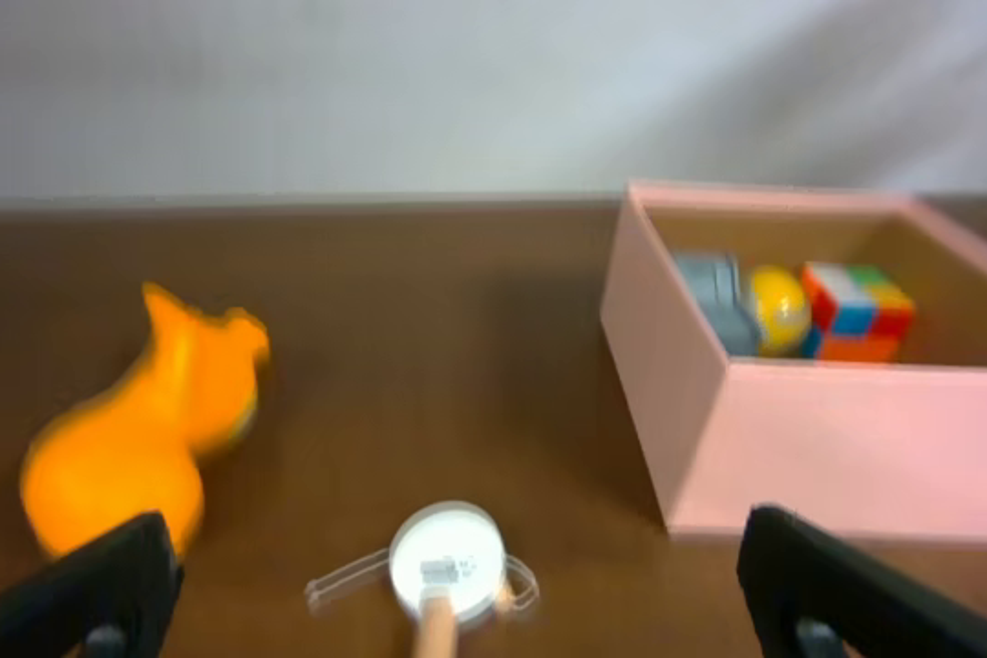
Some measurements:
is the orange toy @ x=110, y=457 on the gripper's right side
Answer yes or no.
no
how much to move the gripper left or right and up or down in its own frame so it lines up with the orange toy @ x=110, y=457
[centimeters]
left: 14.1 cm; down: 7.7 cm
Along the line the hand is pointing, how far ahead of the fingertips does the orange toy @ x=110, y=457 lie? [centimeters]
about 11.8 cm
